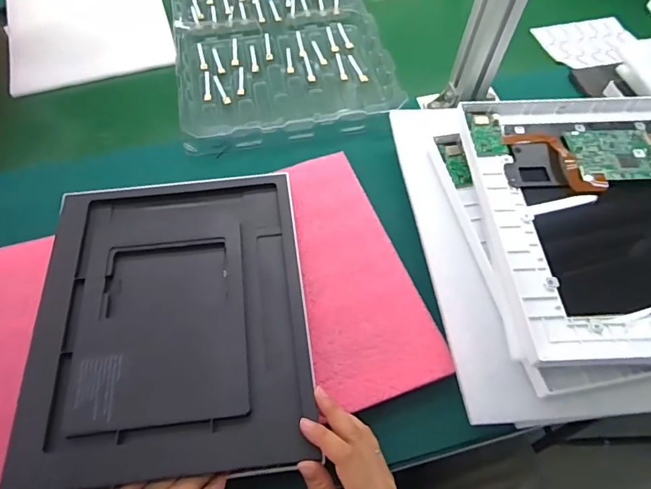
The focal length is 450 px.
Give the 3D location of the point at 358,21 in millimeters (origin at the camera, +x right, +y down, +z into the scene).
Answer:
(51, -354, 725)

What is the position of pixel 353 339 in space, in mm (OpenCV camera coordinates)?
(27, 95, 454)

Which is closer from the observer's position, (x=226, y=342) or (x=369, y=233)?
(x=226, y=342)

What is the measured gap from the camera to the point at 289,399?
0.384m

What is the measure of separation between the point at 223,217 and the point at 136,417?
217 millimetres

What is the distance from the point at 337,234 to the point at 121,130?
0.400m

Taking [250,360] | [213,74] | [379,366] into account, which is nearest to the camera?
[250,360]

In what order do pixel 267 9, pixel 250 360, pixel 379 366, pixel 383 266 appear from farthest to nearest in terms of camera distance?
pixel 267 9, pixel 383 266, pixel 379 366, pixel 250 360

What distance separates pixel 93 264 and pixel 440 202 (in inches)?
14.65

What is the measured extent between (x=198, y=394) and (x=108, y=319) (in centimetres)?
11.8

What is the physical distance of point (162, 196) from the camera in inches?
20.20

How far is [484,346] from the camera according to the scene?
1.391 ft

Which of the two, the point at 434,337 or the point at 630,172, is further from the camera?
the point at 630,172

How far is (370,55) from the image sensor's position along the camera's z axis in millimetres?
684

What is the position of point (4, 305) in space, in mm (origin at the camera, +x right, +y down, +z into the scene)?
(-327, 62, 443)

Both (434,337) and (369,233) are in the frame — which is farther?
(369,233)

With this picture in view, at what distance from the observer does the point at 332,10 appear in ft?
2.462

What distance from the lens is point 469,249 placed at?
1.563ft

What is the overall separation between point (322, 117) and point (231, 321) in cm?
30.7

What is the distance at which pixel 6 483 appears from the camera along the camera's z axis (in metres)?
0.333

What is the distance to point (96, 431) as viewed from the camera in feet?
1.155

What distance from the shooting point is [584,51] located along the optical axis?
72.7cm

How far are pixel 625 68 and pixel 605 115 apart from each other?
0.139 metres
